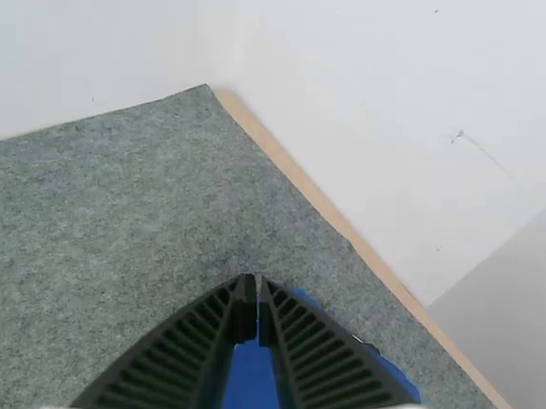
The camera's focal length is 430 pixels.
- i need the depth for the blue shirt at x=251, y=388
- about 32.5 cm
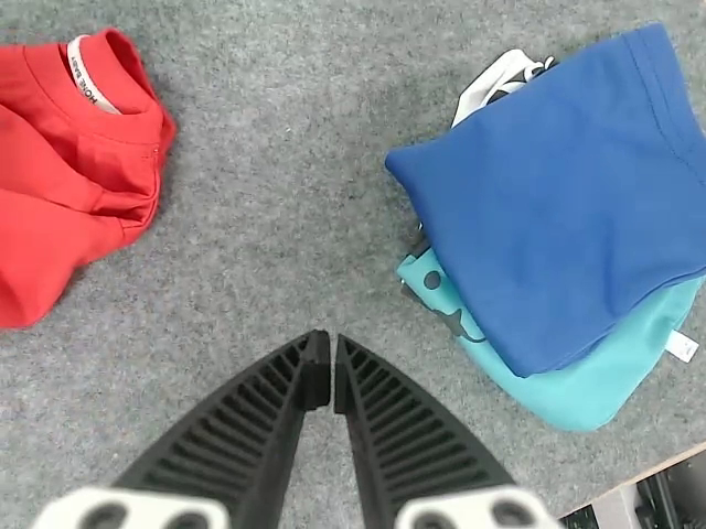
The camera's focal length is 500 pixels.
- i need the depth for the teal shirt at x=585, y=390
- about 26.5 cm
